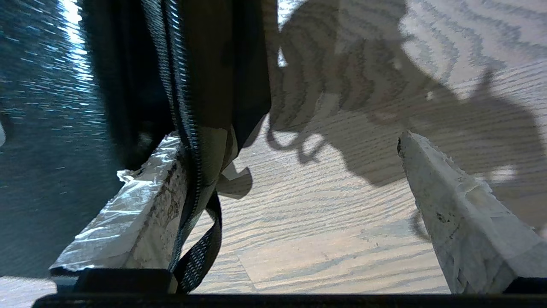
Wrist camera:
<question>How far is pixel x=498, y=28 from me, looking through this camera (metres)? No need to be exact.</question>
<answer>0.19</answer>
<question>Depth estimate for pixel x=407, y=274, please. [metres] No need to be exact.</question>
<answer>0.32</answer>
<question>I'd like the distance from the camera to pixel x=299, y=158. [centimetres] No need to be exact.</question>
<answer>26</answer>
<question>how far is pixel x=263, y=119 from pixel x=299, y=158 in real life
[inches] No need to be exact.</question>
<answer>2</answer>
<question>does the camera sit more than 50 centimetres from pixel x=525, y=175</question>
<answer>No.</answer>
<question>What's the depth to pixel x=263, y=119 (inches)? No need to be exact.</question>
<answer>9</answer>
